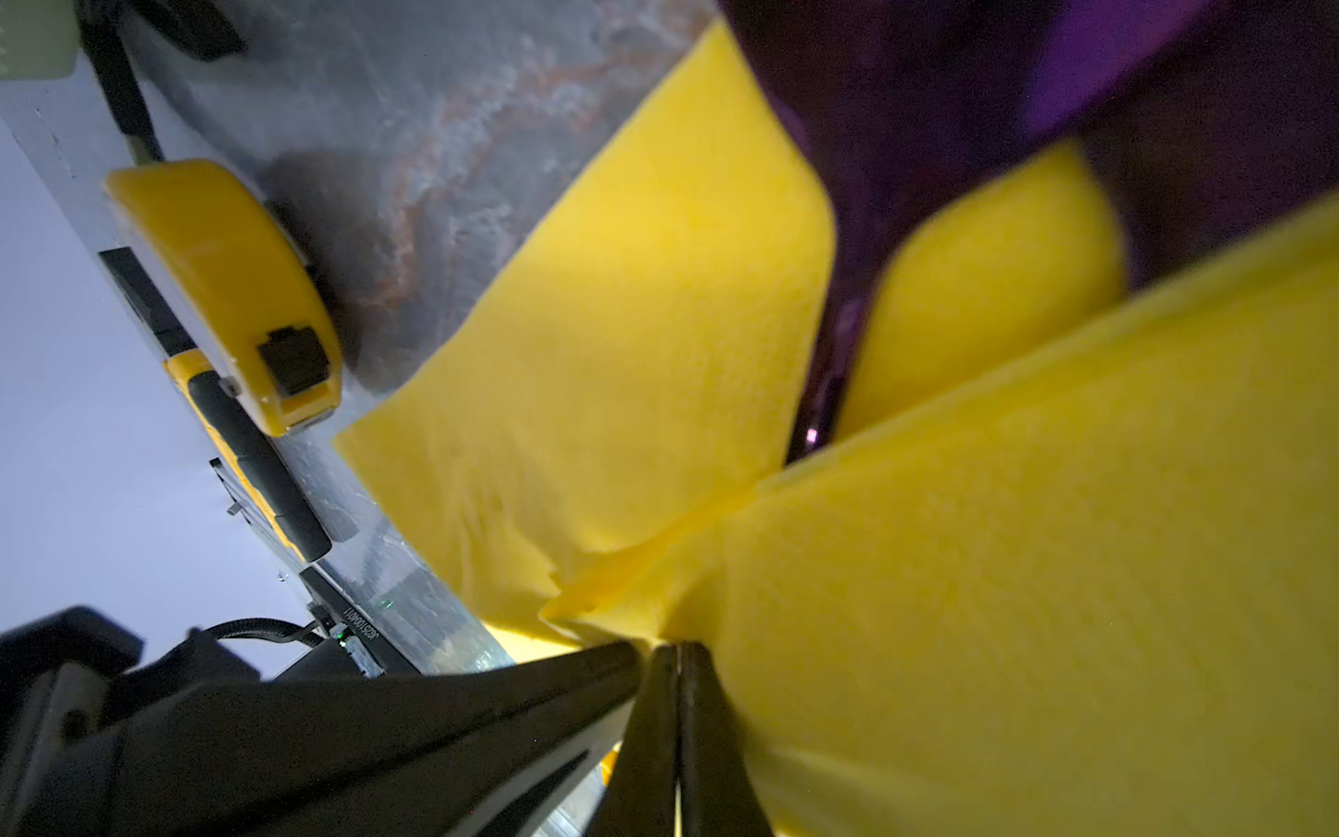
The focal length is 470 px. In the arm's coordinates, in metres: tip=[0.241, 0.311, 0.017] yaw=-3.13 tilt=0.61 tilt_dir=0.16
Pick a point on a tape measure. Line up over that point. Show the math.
Tape measure: pixel (224, 291)
Spot straight below the gripper: (676, 662)
Error right in the picture: about -0.103 m
Error up in the picture: about 0.058 m
Picture right, in the arm's axes = (cos(yaw), sin(yaw)) = (cos(-3.13), sin(-3.13)) = (-1.000, -0.012)
Picture up, in the arm's axes = (-sin(yaw), cos(yaw)) = (0.012, -1.000)
Move = error right * picture right + error up * picture up = -0.103 * (-1.000, -0.012) + 0.058 * (0.012, -1.000) = (0.104, -0.057) m
New position = tip + move = (0.241, 0.311) + (0.104, -0.057) = (0.345, 0.254) m
Distance to move = sqrt(0.104^2 + (-0.057)^2) = 0.119 m
Lined up to begin with (within 0.02 m)? 0.119 >= 0.02, so no
